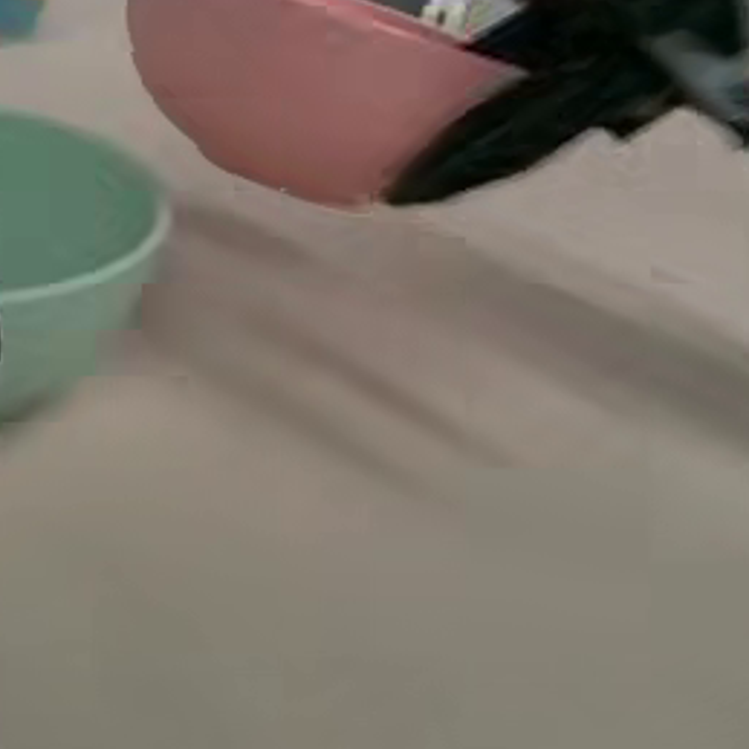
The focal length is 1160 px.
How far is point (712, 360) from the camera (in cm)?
40.9
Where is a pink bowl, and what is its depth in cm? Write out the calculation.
Location: (284, 56)
Endpoints: (129, 22), (432, 137)
Span in pixels = sqrt((432 - 129)^2 + (137 - 22)^2) = 324 px
True span ≈ 9.8 cm
Depth = focal length * true span / span in pixels = 1160 * 9.8 / 324 = 35.1 cm
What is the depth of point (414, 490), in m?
0.310
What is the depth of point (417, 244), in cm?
46.4
